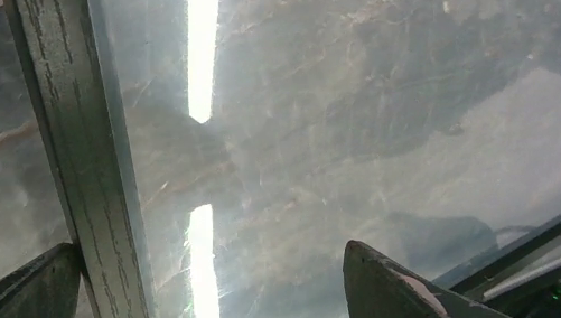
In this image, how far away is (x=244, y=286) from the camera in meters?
0.236

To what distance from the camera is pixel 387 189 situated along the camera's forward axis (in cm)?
26.2

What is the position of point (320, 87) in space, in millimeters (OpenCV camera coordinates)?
(16, -29, 204)

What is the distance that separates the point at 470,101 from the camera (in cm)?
26.5

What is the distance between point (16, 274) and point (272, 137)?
0.388ft

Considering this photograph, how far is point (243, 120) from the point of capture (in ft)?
0.621

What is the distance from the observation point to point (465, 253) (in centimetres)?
34.7

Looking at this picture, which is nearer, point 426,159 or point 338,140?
point 338,140

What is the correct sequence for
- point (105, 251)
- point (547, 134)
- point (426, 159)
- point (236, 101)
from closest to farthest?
1. point (105, 251)
2. point (236, 101)
3. point (426, 159)
4. point (547, 134)

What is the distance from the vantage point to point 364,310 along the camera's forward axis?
0.129 metres

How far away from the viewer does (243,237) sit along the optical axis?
0.220 metres

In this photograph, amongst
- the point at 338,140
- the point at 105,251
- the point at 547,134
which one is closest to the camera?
the point at 105,251

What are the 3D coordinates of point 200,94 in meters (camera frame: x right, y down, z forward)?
(-0.029, -0.023, 0.173)

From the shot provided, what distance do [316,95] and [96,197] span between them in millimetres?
103

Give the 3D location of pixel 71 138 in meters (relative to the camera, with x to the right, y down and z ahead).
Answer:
(-0.056, -0.006, 0.125)

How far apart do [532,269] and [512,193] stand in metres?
0.121

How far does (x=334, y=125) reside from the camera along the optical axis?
0.218m

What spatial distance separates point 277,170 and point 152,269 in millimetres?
68

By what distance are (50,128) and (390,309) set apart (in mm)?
95

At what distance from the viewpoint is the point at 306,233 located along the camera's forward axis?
0.796ft

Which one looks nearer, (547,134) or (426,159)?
(426,159)

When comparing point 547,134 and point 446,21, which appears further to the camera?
point 547,134

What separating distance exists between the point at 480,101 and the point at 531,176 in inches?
4.06
